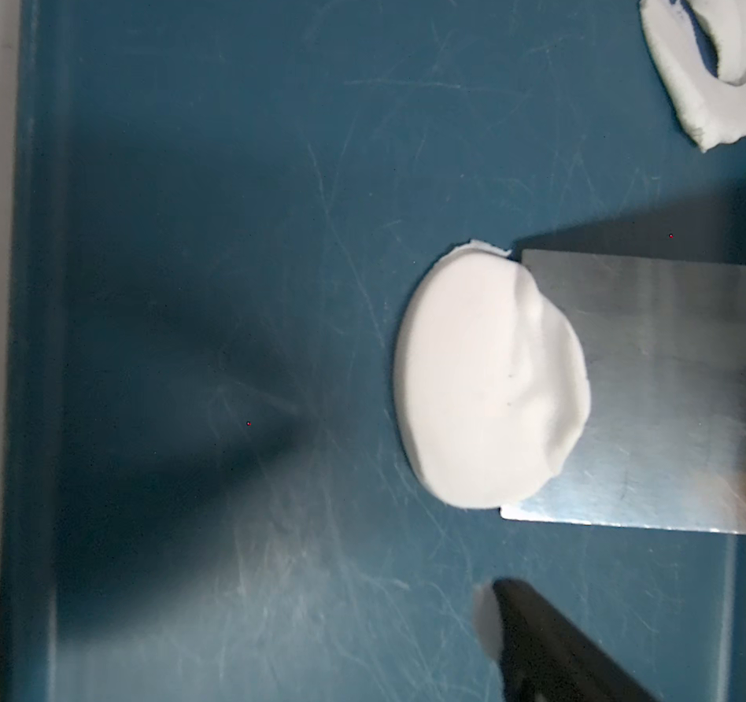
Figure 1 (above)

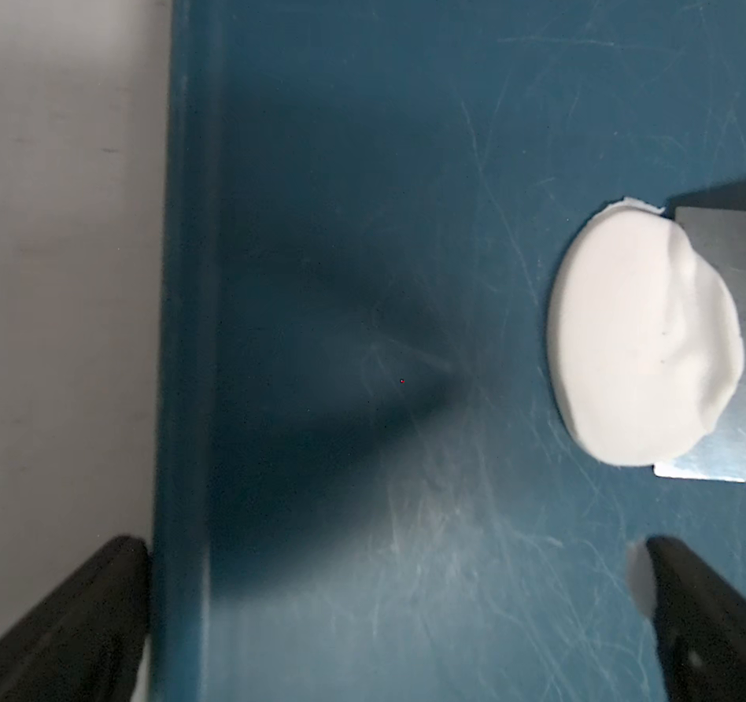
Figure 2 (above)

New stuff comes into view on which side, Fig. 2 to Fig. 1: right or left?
right
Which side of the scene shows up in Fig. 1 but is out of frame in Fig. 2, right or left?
right
